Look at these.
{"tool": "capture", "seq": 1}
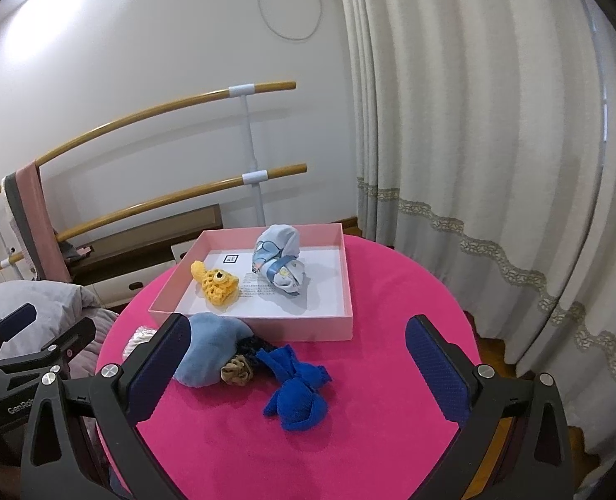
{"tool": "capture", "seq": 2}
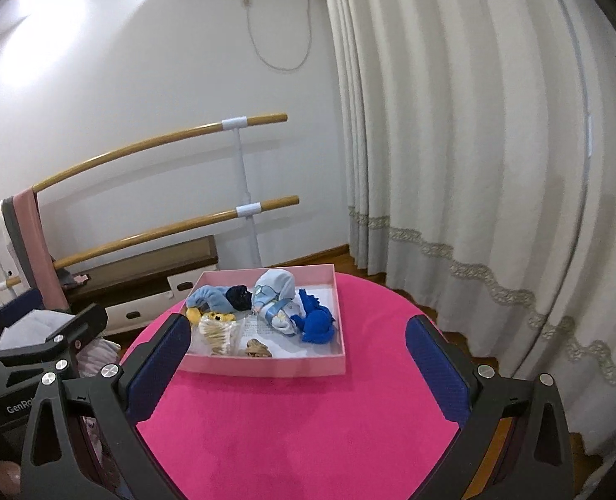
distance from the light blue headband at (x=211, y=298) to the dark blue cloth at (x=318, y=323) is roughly 19 centimetres
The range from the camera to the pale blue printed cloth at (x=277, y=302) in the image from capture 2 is 42 centimetres.
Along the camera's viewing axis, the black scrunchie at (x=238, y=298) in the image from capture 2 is 46 centimetres out.
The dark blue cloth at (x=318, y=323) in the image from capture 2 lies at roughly 36 centimetres from the camera.
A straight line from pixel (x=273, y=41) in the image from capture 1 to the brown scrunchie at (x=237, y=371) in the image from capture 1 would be 167 centimetres long.
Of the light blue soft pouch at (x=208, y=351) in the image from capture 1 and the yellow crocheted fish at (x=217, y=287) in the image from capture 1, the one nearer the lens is the light blue soft pouch.
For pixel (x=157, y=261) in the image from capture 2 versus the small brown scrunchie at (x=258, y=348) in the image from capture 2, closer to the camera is the small brown scrunchie at (x=258, y=348) in the image from capture 2.
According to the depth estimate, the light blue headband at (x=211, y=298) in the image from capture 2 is 42 centimetres from the camera.
